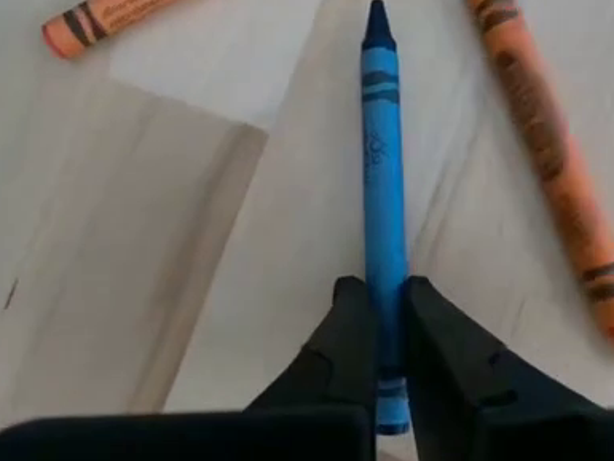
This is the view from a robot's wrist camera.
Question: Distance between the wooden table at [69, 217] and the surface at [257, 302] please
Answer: 0.046 metres

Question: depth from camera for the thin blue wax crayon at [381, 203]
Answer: 0.099 metres

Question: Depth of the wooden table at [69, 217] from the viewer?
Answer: 0.118 metres

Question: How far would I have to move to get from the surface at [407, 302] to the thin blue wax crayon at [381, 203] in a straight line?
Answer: 0.020 metres

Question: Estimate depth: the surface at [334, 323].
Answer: 0.084 metres

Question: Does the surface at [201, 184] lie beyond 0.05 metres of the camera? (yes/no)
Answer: yes

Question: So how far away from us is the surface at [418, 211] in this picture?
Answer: 0.105 metres

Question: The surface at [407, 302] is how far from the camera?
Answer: 0.092 metres

